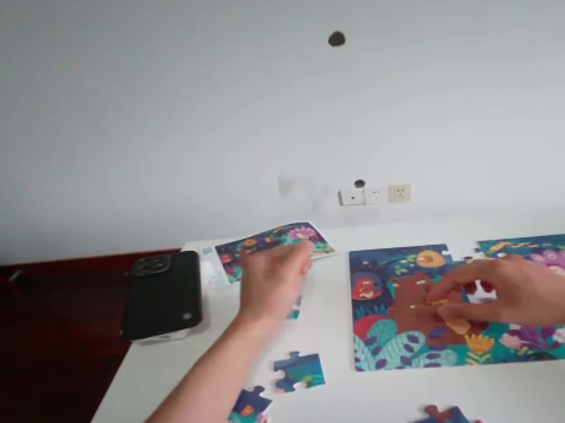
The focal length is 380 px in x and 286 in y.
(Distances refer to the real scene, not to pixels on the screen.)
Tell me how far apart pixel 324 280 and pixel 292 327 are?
0.305 feet

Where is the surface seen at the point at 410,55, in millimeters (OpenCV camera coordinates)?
(401, -620, 1257)

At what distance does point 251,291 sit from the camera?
1.180 feet

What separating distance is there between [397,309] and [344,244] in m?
1.134

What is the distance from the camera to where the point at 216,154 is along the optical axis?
1.562 m

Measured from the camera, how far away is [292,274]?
0.361m

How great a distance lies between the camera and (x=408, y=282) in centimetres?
43.2

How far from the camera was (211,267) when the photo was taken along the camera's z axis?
543 millimetres

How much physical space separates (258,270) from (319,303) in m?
0.113

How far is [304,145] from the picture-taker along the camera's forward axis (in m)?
1.400

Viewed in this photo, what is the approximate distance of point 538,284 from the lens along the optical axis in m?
0.289

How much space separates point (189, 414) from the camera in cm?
27.1

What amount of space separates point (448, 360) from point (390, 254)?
21.0 cm

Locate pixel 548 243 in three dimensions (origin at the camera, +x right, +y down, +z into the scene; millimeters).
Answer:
(346, 51, 447)

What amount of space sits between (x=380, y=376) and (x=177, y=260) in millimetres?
327

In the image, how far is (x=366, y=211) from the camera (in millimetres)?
1439

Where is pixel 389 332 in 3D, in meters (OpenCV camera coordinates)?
(0.111, 0.166, 0.367)
